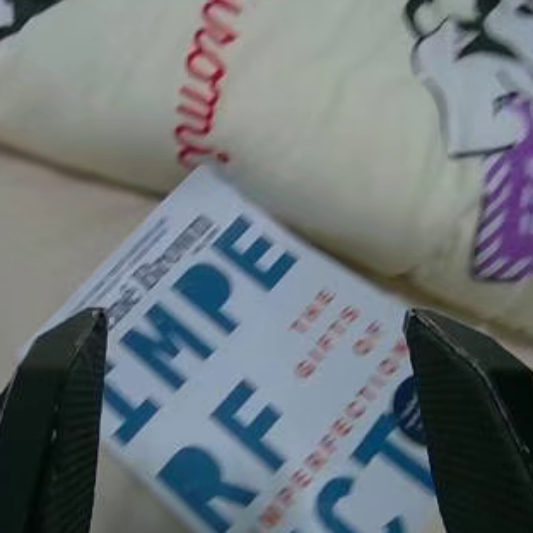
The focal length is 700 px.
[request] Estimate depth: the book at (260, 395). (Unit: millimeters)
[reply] 334 millimeters
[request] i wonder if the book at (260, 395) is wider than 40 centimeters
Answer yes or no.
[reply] no
